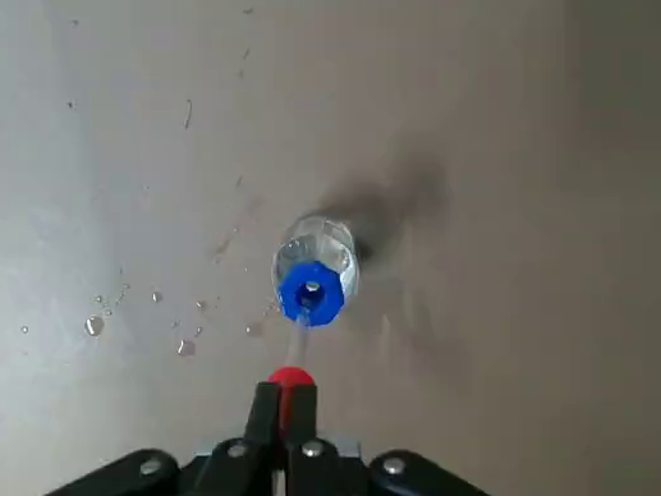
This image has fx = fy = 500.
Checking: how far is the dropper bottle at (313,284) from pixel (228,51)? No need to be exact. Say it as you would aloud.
eighteen centimetres
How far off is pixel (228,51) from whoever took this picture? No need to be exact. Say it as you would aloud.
thirty-four centimetres
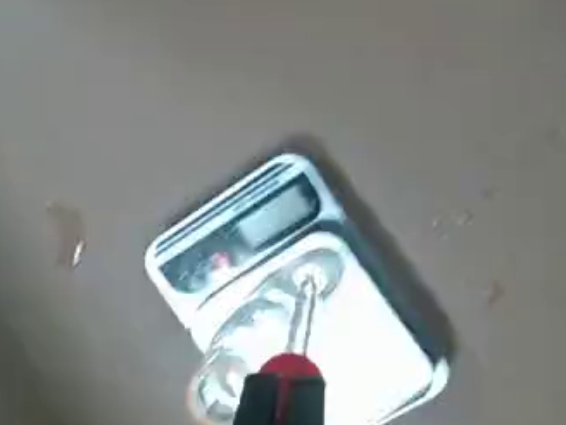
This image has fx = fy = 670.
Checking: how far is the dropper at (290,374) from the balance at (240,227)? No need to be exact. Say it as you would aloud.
thirty-four centimetres
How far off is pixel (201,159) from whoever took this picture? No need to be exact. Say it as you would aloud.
fifty centimetres
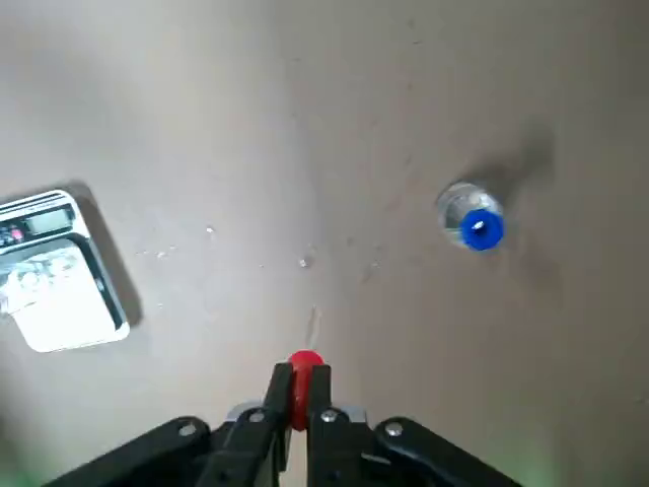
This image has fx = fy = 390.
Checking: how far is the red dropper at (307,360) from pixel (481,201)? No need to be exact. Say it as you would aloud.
twenty-seven centimetres
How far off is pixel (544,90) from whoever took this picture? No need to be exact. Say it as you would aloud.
thirty-nine centimetres
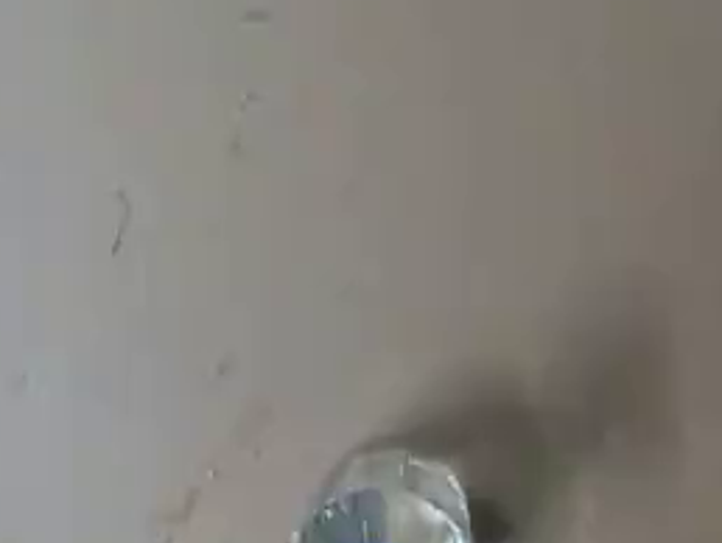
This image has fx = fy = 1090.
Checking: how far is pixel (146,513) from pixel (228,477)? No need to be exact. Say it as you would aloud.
three centimetres
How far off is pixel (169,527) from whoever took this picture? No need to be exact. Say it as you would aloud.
thirty-seven centimetres
